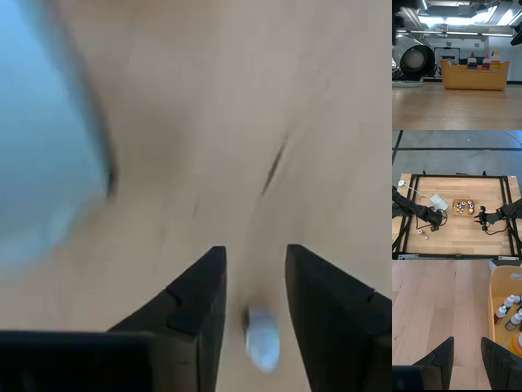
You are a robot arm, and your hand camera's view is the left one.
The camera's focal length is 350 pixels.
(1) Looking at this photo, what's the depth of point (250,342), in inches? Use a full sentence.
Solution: The distance between the lens and point (250,342) is 8.5 inches.
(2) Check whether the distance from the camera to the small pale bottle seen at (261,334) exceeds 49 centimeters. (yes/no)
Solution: No.
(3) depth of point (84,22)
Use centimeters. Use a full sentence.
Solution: The camera sees point (84,22) at a depth of 22.4 centimeters.
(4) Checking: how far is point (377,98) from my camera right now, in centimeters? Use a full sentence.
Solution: The distance between the lens and point (377,98) is 22.1 centimeters.
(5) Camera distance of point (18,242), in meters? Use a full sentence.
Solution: Looking through the camera, point (18,242) is about 0.222 meters away.
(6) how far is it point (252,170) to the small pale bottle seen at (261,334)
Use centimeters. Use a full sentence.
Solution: The straight-line distance between point (252,170) and the small pale bottle seen at (261,334) is 10.3 centimeters.
